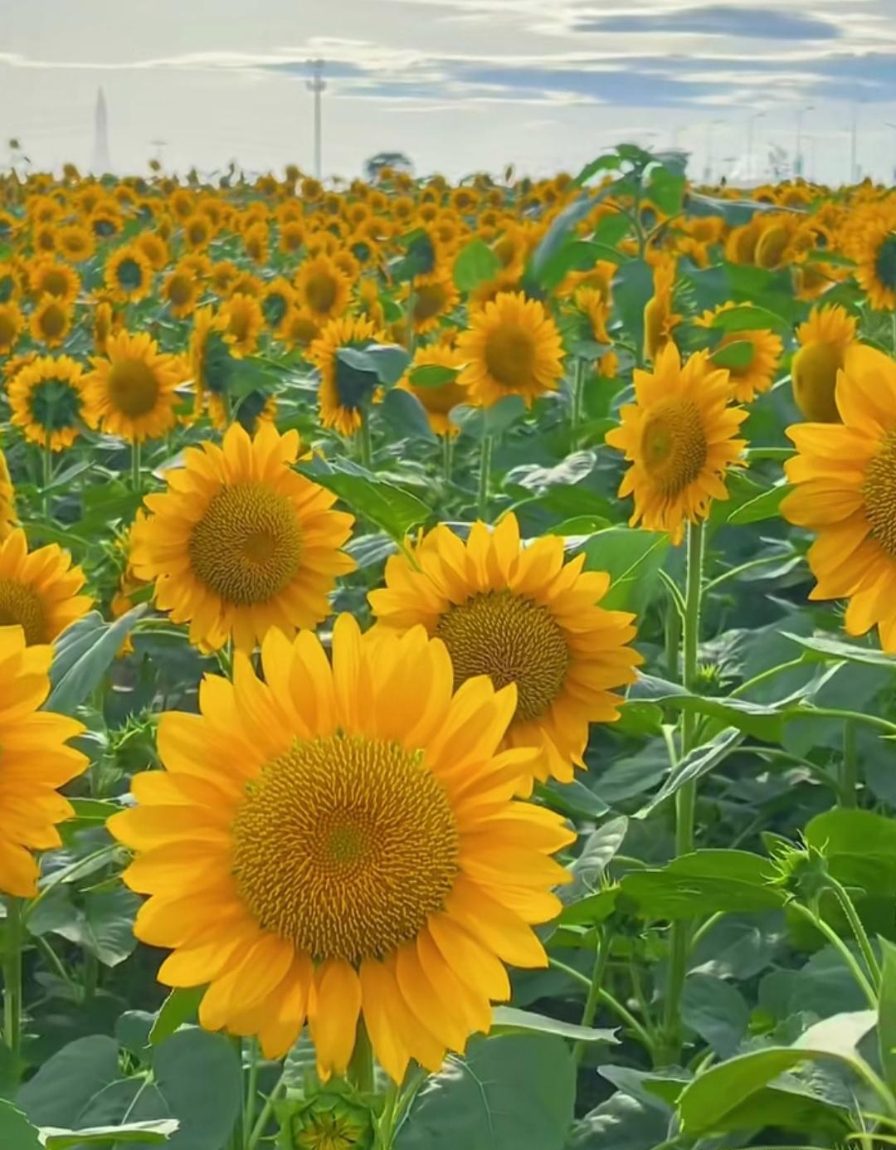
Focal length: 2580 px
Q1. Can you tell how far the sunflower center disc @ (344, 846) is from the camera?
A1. Approx. 1.27 metres

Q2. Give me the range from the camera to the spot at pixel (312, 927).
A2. Approx. 1.27 metres

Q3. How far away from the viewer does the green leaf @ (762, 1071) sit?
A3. Approx. 1.23 metres

